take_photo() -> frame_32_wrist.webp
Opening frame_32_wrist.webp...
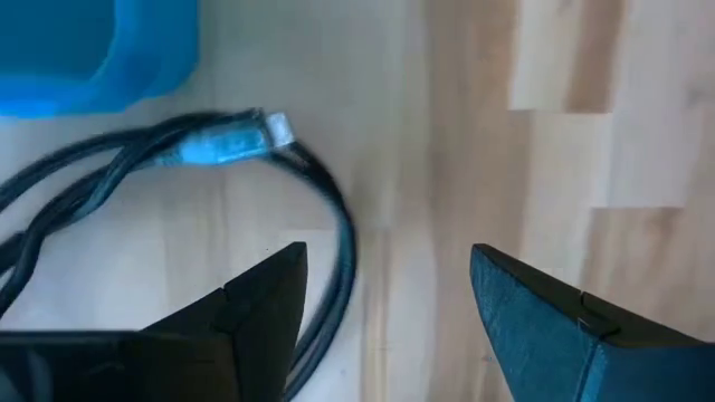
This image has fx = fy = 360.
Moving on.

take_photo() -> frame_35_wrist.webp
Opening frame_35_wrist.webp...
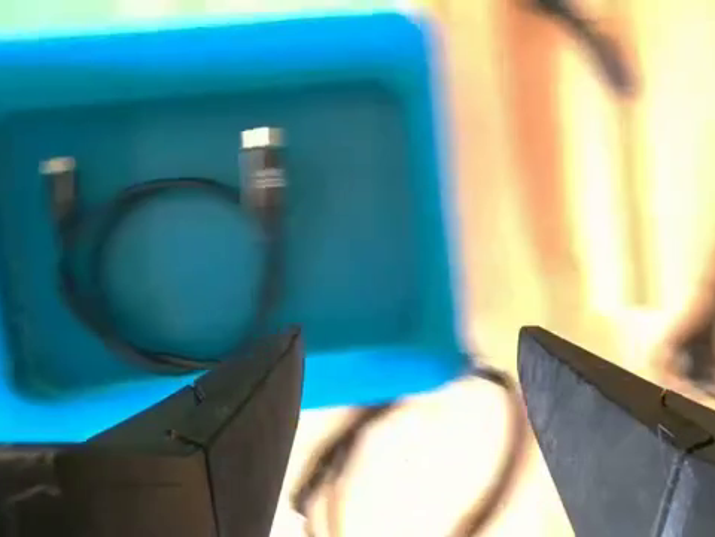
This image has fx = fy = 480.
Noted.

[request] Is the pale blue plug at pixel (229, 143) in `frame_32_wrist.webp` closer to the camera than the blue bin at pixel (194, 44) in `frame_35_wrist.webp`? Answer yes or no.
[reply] Yes.
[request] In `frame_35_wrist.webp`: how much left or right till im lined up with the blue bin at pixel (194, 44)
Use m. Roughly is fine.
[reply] 0.10 m left.
